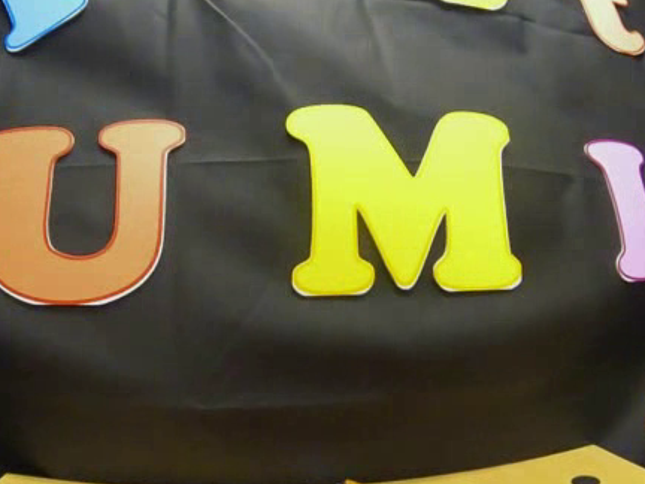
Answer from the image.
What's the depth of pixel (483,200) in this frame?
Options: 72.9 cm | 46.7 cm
72.9 cm

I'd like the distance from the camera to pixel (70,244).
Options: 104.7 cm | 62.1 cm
62.1 cm

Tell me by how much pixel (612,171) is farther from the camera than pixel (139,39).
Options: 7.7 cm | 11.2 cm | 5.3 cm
11.2 cm

